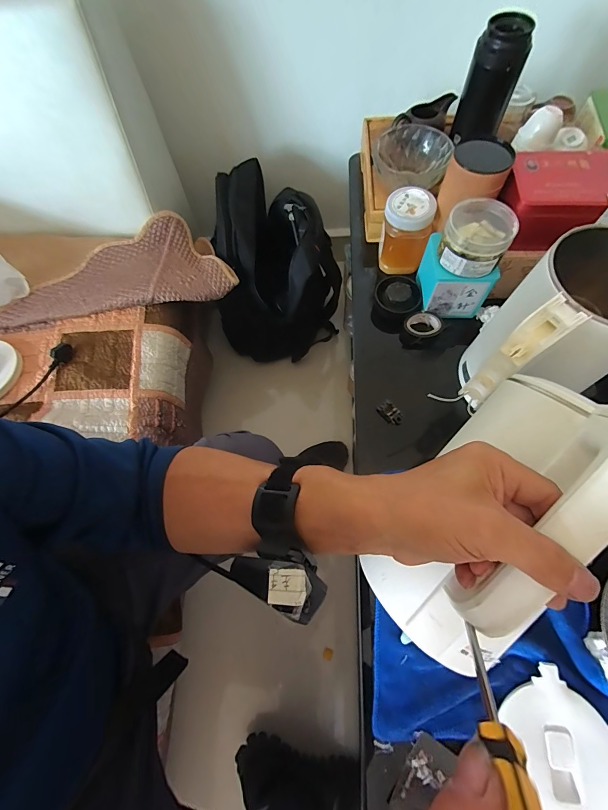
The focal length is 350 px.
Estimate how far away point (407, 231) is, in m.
0.517
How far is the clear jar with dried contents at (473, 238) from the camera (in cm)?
46.1
